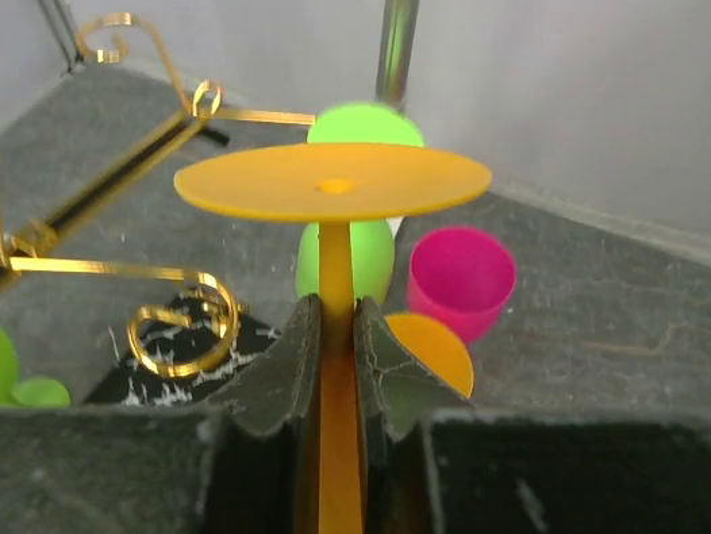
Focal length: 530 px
sensor-to-point at (323,249) distance (cm) = 13.2
camera-to-point at (161,215) distance (cm) = 65.1
the point at (473,7) range from camera (cm) = 51.1
the point at (50,158) camera range (cm) = 70.4
deeper of the point at (584,446) and the point at (91,394) = point at (91,394)
the point at (473,7) to the point at (323,249) dist (cm) = 47.1
estimated depth of the point at (534,267) (cm) = 61.8
